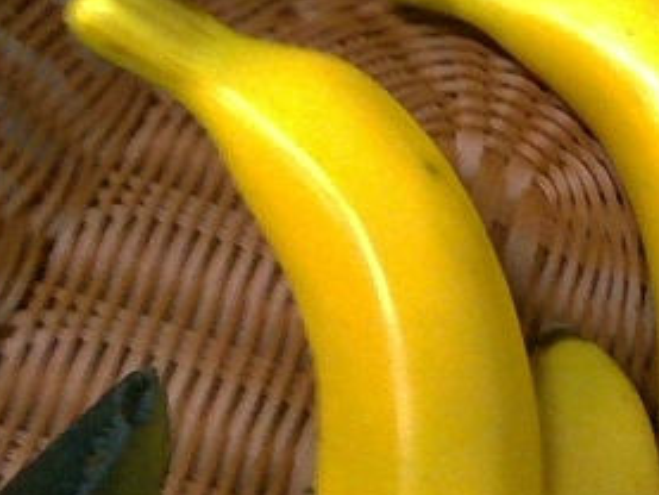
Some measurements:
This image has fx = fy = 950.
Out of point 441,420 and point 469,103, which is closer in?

point 441,420

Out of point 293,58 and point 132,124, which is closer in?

point 293,58

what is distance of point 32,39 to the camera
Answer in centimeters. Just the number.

20.5

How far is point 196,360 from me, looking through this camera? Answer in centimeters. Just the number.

22.0

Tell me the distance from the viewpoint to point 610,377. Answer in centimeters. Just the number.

20.1

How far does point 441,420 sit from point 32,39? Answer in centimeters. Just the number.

12.0

